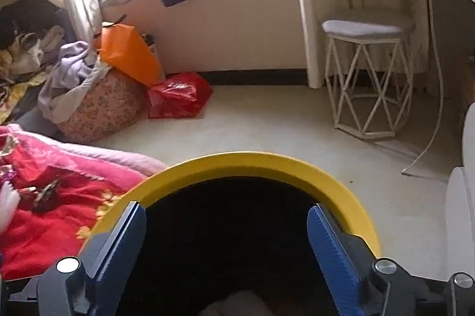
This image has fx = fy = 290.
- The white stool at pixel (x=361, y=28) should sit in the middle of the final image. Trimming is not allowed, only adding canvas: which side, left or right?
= right
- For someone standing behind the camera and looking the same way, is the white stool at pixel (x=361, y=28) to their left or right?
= right
